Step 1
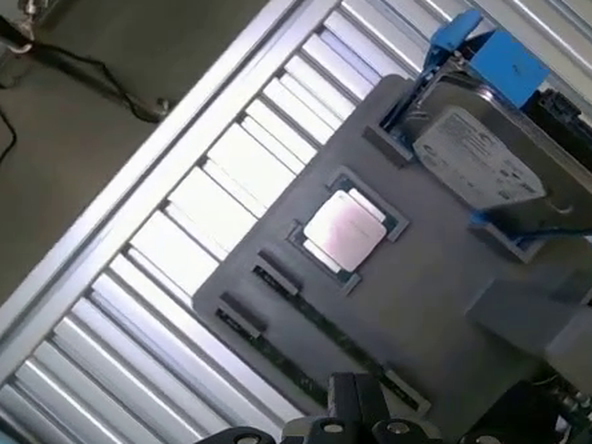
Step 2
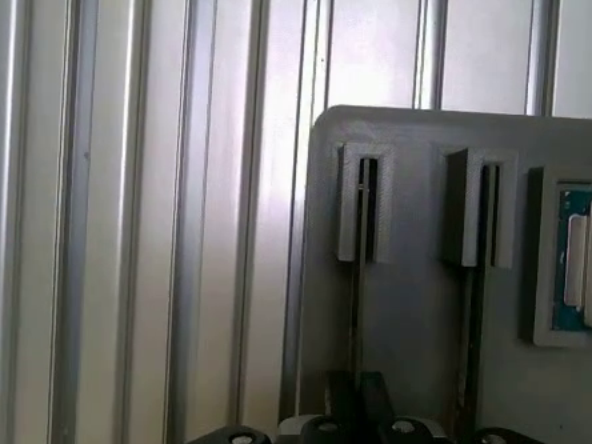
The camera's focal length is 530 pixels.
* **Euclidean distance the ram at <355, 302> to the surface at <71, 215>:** 10 cm
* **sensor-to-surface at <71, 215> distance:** 18 cm
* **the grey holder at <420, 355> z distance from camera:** 17 cm
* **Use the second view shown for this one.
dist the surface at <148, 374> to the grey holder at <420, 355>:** 9 cm
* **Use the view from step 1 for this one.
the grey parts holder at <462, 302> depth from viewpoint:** 34 cm
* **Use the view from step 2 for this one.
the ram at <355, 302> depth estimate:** 17 cm
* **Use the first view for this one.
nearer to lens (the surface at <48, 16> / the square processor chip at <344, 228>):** The square processor chip at <344, 228>
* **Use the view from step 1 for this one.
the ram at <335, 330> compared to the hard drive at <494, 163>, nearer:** The hard drive
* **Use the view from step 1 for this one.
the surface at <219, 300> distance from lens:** 33 cm
